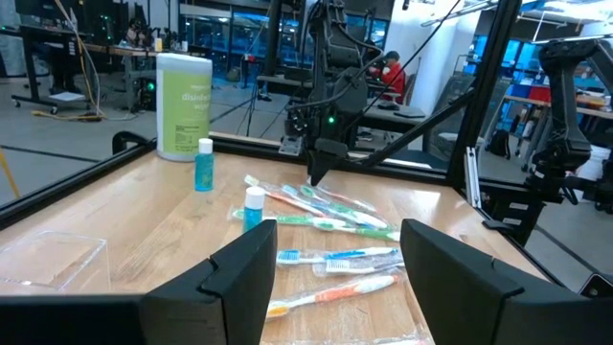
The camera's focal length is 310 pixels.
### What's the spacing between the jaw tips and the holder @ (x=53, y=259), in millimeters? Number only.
373

